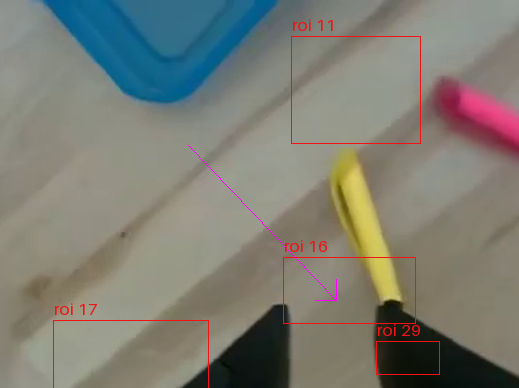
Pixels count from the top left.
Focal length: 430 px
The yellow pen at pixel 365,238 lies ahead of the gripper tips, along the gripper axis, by 0.09 meters.
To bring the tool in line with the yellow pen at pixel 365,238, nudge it right.
